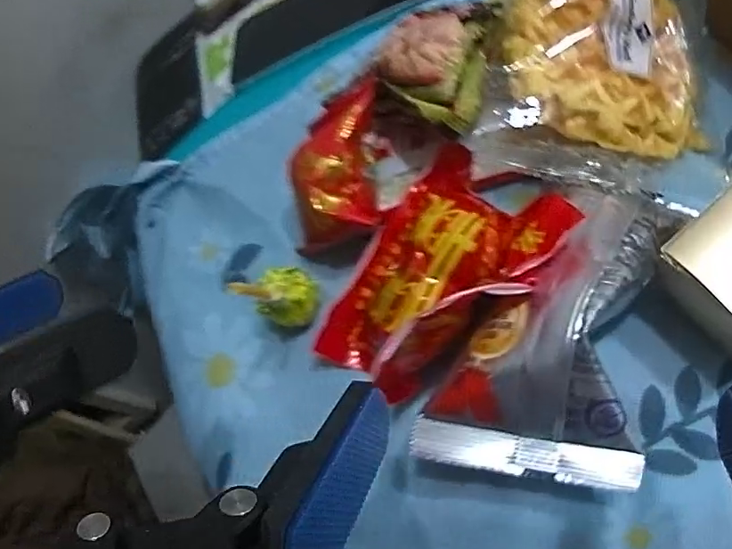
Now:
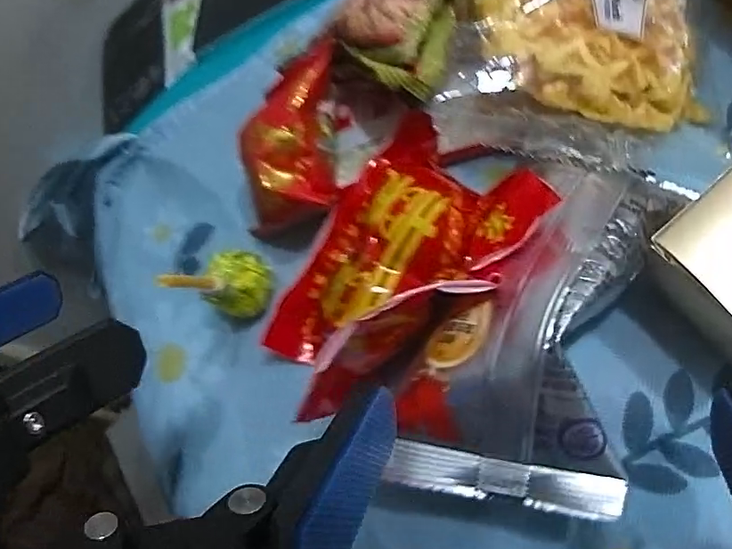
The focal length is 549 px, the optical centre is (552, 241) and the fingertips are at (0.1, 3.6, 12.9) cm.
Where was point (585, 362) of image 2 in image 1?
[607, 356]
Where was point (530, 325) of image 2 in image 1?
[561, 321]
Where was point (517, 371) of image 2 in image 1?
[551, 359]
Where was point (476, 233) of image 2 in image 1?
[511, 247]
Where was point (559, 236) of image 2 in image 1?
[583, 248]
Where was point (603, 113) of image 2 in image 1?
[617, 144]
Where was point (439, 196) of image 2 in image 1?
[477, 216]
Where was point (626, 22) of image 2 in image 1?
[635, 63]
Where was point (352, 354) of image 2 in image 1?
[404, 351]
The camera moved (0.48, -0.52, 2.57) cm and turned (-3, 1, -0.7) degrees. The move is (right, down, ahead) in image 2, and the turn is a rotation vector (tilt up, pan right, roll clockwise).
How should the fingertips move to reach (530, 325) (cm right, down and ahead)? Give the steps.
Same point in image 1: (561, 321)
Lens distortion: small
Corrected for the turn = (561, 321) rotated by (3, -1, 0.7) degrees = (551, 292)
Parallax in y = 292 − 325 = -33 px
Pixels from centre = 292 − 241 = 51 px
Depth = (focal length × move down − pixels from centre × move ahead) / parallax = (549 × (-0.52) − 51 × 2.57) / (-33) = (-285.48 − 131.07) / (-33) = -416.55 / (-33) = 12.6 cm
Right of the camera = (x − centre x) × depth / focal length = (530 − 552) × 12.6 / 549 = -0.5 cm
Down from the camera = (y − centre y) × depth / focal length = (325 − 241) × 12.6 / 549 = 1.9 cm
Offset = (right, down, depth) − fingertips = (-0.5, 1.9, 12.6) − (0.1, 3.6, 12.9) = (-0.6, -1.7, -0.3) cm
Between the fingers? maybe
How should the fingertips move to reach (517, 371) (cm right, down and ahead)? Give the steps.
Same point in image 1: (551, 359)
Lens distortion: small
Corrected for the turn = (551, 359) rotated by (3, -1, 0.7) degrees = (540, 329)
Parallax in y = 329 − 371 = -42 px
Pixels from centre = 329 − 241 = 88 px
Depth = (focal length × move down − pixels from centre × move ahead) / parallax = (549 × (-0.52) − 88 × 2.57) / (-42) = (-285.48 − 226.16) / (-42) = -511.64 / (-42) = 12.2 cm
Right of the camera = (x − centre x) × depth / focal length = (517 − 552) × 12.2 / 549 = -0.8 cm
Down from the camera = (y − centre y) × depth / focal length = (371 − 241) × 12.2 / 549 = 2.9 cm
Offset = (right, down, depth) − fingertips = (-0.8, 2.9, 12.2) − (0.1, 3.6, 12.9) = (-0.9, -0.7, -0.7) cm
Between the fingers? yes
